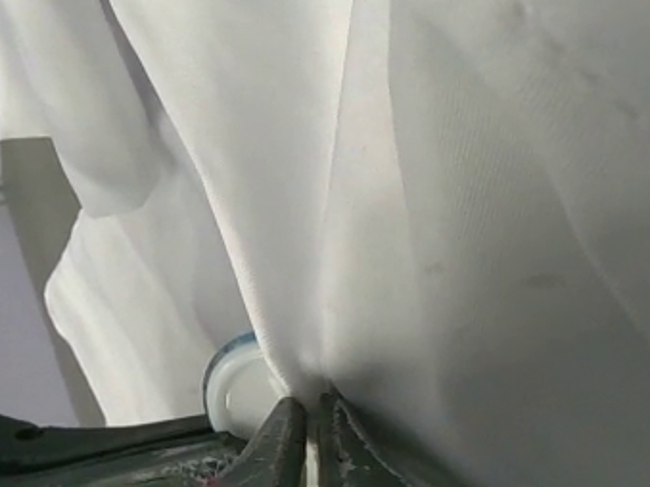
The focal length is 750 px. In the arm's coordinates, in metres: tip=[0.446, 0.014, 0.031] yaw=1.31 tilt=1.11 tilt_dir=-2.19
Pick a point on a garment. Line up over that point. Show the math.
Garment: at (449, 133)
Going straight down, the gripper lands at: (344, 399)
Error right in the image ~ 0.017 m
Error up in the image ~ 0.059 m
Image right, in the arm's axes = (cos(yaw), sin(yaw)) = (cos(1.31), sin(1.31)) = (0.258, 0.966)
Image up, in the arm's axes = (-sin(yaw), cos(yaw)) = (-0.966, 0.258)
Move = error right * image right + error up * image up = 0.017 * (0.258, 0.966) + 0.059 * (-0.966, 0.258) = (-0.053, 0.032) m
Target = tip + move = (0.446, 0.014) + (-0.053, 0.032) = (0.393, 0.046) m
Length of the move = sqrt((-0.053)**2 + 0.032**2) = 0.062 m
Lined up to begin with (within 0.02 m)? 0.062 >= 0.02, so no
